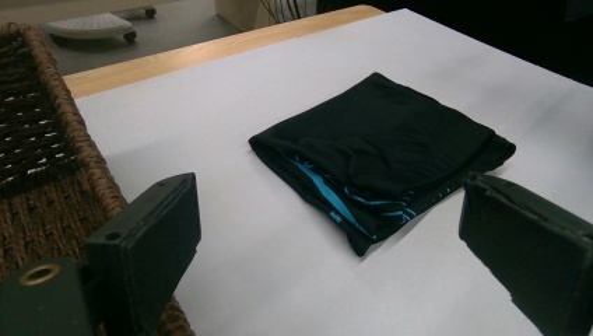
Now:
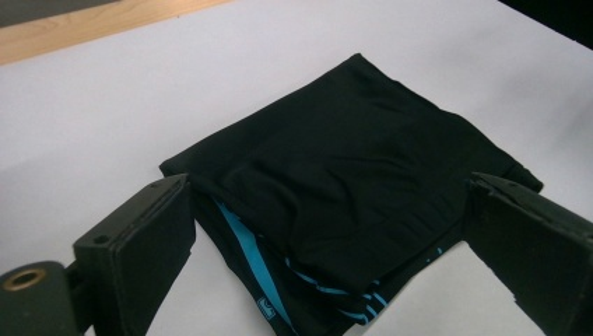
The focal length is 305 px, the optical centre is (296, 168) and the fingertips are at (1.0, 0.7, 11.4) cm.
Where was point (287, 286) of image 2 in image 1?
[349, 202]
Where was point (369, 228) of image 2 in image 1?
[399, 170]
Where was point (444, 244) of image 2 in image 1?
[450, 185]
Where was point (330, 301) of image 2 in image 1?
[378, 209]
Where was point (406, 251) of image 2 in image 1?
[426, 178]
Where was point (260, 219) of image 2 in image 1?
[327, 164]
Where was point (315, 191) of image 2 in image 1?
[359, 150]
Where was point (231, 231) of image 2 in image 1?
[306, 175]
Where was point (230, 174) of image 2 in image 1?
[301, 140]
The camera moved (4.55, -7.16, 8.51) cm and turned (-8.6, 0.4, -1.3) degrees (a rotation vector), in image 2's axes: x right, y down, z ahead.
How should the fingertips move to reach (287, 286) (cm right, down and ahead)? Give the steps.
Same point in image 1: (349, 202)
Lens distortion: small
Corrected for the turn = (349, 202) rotated by (8.6, -0.4, 1.3) degrees = (346, 157)
Disparity in y = 157 - 286 = -129 px
Pixels from centre = 157 - 168 = -11 px
Depth = (focal length × move down - pixels from centre × move ahead) / disparity = (305 × (-7.16) - (-11) × 8.51) / (-129) = (-2183.8 - (-93.61)) / (-129) = -2090.19 / (-129) = 16.2 cm
Right of the camera = (x - centre x) × depth / focal length = (287 - 296) × 16.2 / 305 = -0.5 cm
Down from the camera = (y - centre y) × depth / focal length = (286 - 168) × 16.2 / 305 = 6.3 cm
Offset = (right, down, depth) - fingertips = (-0.5, 6.3, 16.2) - (1.0, 0.7, 11.4) = (-1.5, 5.6, 4.8) cm
Is that point where the fingertips would close? no
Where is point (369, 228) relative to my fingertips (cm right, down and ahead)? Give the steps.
Same point in image 1: (399, 170)
Lens distortion: small
Corrected for the turn = (399, 170) rotated by (8.6, -0.4, 1.3) degrees = (398, 126)
Disparity in y = 126 - 228 = -102 px
Pixels from centre = 126 - 168 = -42 px
Depth = (focal length × move down - pixels from centre × move ahead) / disparity = (305 × (-7.16) - (-42) × 8.51) / (-102) = (-2183.8 - (-357.42)) / (-102) = -1826.38 / (-102) = 17.9 cm
Right of the camera = (x - centre x) × depth / focal length = (369 - 296) × 17.9 / 305 = 4.3 cm
Down from the camera = (y - centre y) × depth / focal length = (228 - 168) × 17.9 / 305 = 3.5 cm
Offset = (right, down, depth) - fingertips = (4.3, 3.5, 17.9) - (1.0, 0.7, 11.4) = (3.3, 2.8, 6.5) cm
Is that point where the fingertips would close? no
